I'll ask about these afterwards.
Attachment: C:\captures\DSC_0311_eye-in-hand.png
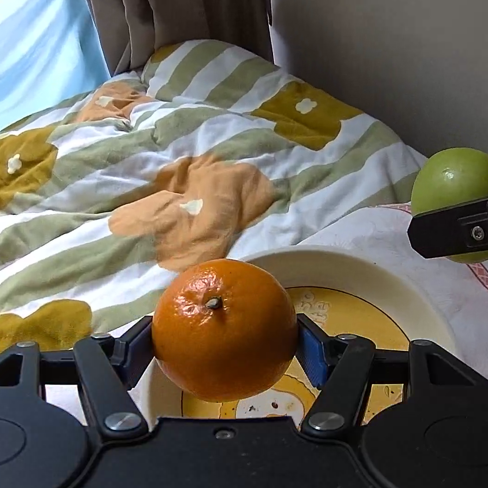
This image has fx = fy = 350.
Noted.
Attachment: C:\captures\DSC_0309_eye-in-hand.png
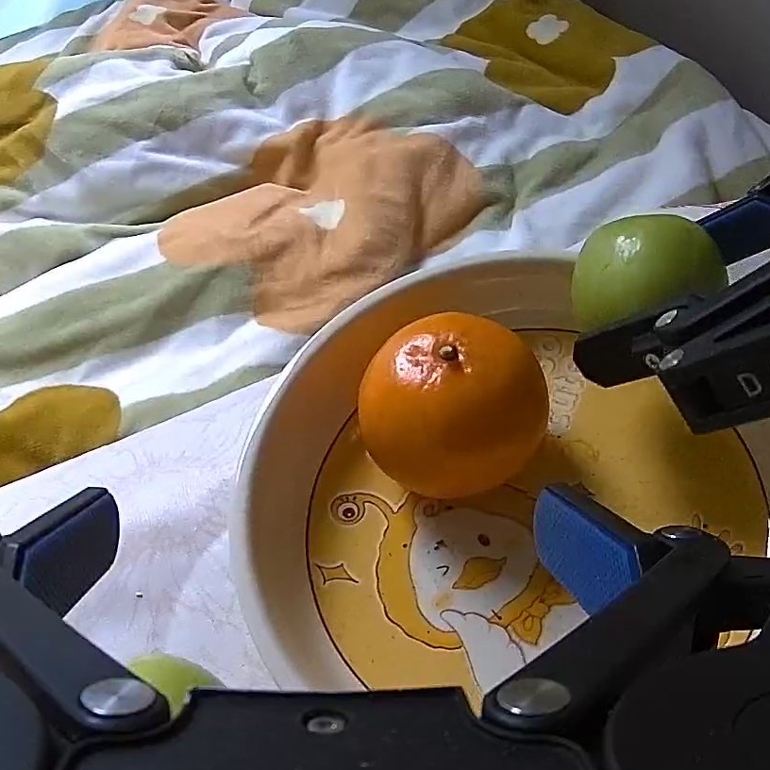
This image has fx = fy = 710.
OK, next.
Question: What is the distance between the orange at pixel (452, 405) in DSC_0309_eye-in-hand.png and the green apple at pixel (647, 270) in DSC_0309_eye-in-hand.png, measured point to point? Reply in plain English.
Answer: Estimated: 74 mm.

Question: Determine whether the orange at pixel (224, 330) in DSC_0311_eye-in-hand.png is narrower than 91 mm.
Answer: Yes

